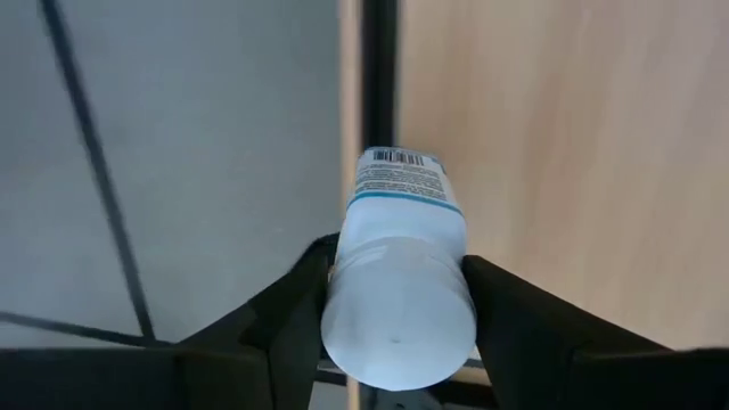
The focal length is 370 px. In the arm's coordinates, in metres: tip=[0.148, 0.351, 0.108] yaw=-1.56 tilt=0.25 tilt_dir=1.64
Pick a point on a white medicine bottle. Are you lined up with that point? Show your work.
White medicine bottle: at (398, 262)
Going straight down, the gripper lands at: (401, 272)
Gap right in the picture ~ 0.002 m
Gap up in the picture ~ 0.014 m
Picture right, in the arm's axes = (cos(yaw), sin(yaw)) = (cos(-1.56), sin(-1.56)) = (0.011, -1.000)
Picture up, in the arm's axes = (-sin(yaw), cos(yaw)) = (1.000, 0.011)
Move = gap right * picture right + gap up * picture up = 0.002 * (0.011, -1.000) + 0.014 * (1.000, 0.011) = (0.014, -0.002) m
New position = tip + move = (0.148, 0.351) + (0.014, -0.002) = (0.162, 0.349) m
Distance to move = sqrt(0.014**2 + (-0.002)**2) = 0.014 m
Lined up (within 0.02 m)? 0.014 < 0.02, so yes
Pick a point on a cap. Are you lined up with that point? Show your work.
Cap: at (354, 268)
Going straight down, the gripper lands at: (401, 272)
Gap right in the picture ~ -0.008 m
Gap up in the picture ~ 0.012 m
Picture right, in the arm's axes = (cos(yaw), sin(yaw)) = (cos(-1.56), sin(-1.56)) = (0.011, -1.000)
Picture up, in the arm's axes = (-sin(yaw), cos(yaw)) = (1.000, 0.011)
Move = gap right * picture right + gap up * picture up = -0.008 * (0.011, -1.000) + 0.012 * (1.000, 0.011) = (0.012, 0.008) m
New position = tip + move = (0.148, 0.351) + (0.012, 0.008) = (0.160, 0.359) m
Distance to move = sqrt(0.012**2 + 0.008**2) = 0.014 m
Lined up (within 0.02 m)? 0.014 < 0.02, so yes
